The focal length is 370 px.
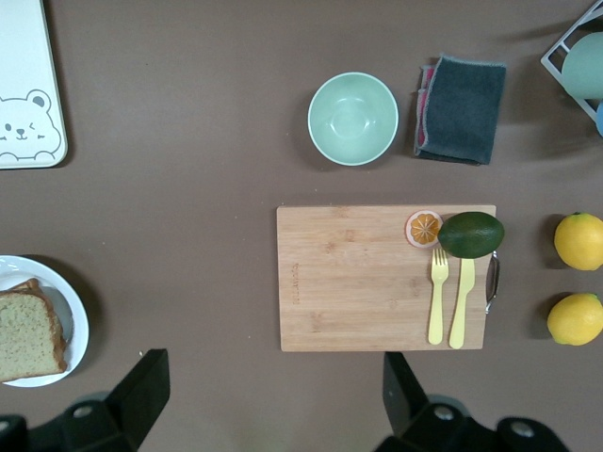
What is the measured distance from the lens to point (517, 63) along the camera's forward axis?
51.9 centimetres

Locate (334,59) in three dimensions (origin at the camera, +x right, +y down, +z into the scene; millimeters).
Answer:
(45, -241, 522)

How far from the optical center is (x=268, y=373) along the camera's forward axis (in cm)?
61.9

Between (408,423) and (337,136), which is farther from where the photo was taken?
(337,136)

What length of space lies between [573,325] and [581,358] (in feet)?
0.39

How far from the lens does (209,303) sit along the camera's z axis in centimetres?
59.7

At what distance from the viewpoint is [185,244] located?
1.896 feet

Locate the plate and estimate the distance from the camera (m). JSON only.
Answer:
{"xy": [75, 325], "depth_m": 0.580}

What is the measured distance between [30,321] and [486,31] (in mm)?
796

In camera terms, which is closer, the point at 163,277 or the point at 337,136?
the point at 337,136

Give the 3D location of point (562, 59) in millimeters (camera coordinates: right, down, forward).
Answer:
(369, -239, 515)

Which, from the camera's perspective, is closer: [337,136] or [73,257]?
[337,136]

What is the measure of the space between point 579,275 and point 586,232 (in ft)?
0.34

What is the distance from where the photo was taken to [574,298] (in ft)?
1.82

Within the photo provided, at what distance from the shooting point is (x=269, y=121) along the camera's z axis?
540mm

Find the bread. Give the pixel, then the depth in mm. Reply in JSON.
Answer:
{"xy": [29, 334], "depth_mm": 552}

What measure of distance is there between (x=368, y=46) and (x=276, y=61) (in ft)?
0.44

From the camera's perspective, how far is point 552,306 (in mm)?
588

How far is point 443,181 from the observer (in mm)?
552
